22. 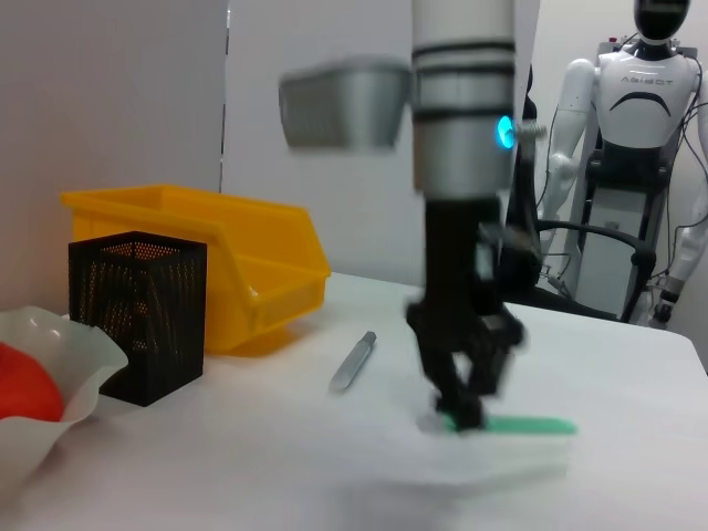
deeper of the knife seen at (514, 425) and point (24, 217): point (24, 217)
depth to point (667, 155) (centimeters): 222
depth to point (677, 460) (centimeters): 48
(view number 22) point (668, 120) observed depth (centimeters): 212
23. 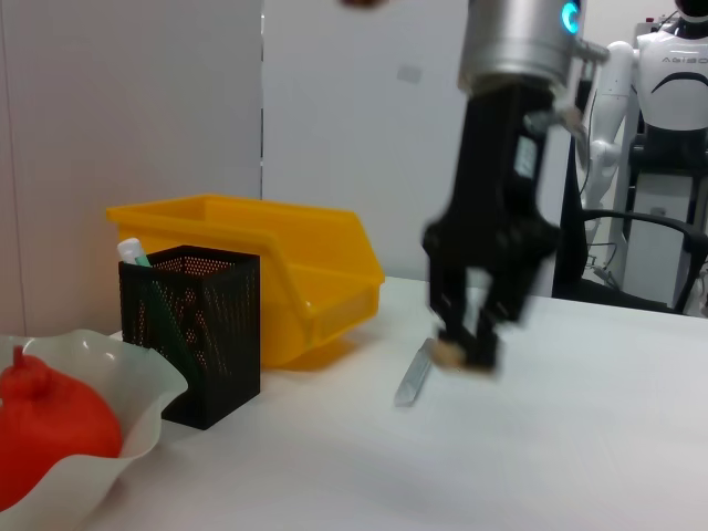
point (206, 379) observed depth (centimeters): 45
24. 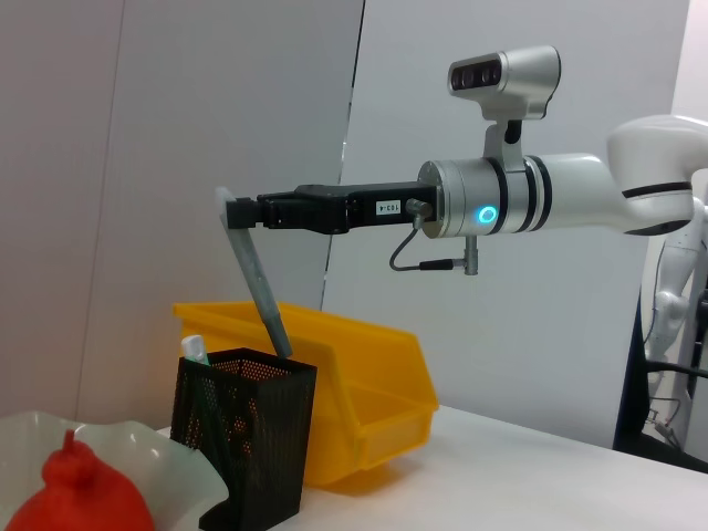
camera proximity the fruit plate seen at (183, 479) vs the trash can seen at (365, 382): fruit plate
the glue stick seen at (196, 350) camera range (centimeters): 47
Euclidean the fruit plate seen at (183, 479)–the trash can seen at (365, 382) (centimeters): 26
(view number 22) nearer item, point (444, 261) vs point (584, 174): point (444, 261)
